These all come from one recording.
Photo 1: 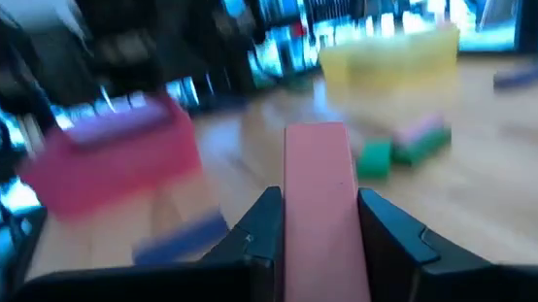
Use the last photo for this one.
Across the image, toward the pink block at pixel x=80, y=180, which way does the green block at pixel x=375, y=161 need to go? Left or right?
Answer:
left
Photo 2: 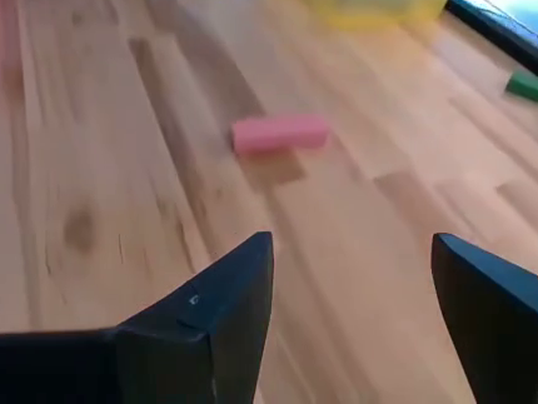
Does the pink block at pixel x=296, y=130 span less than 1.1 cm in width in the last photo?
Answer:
nope
